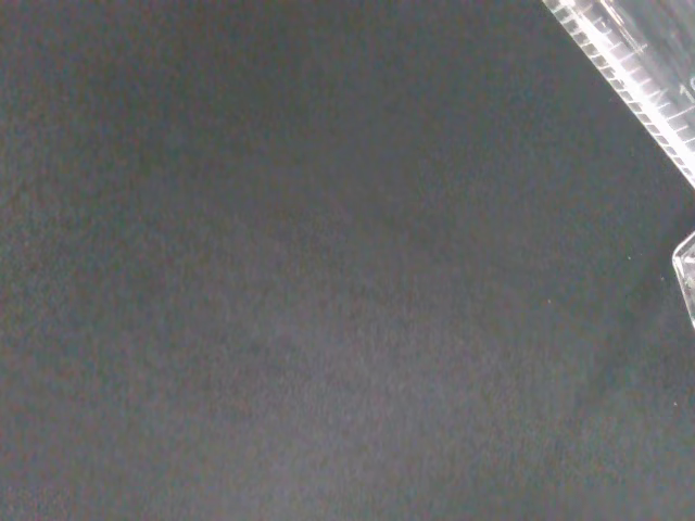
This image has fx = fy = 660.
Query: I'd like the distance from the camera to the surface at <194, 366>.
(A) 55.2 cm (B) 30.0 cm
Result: (B) 30.0 cm
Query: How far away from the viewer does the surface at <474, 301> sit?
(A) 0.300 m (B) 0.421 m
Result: (A) 0.300 m
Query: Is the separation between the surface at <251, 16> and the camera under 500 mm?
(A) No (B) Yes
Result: (B) Yes
